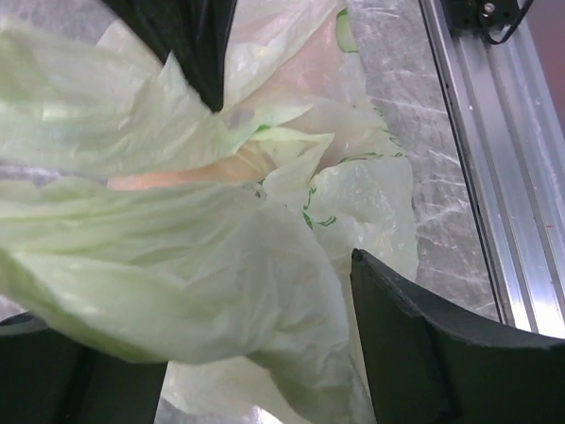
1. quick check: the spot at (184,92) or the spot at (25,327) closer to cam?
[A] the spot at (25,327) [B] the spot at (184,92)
A
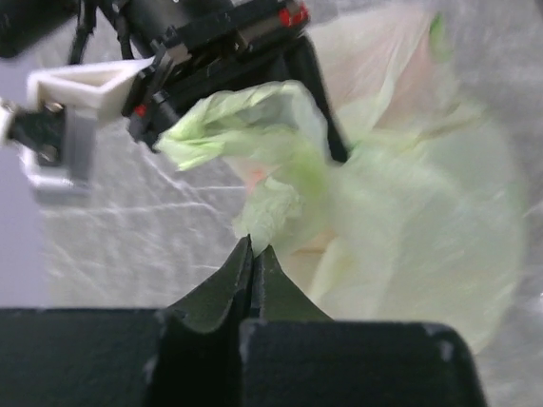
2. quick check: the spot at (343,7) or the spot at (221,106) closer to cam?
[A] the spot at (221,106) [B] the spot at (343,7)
A
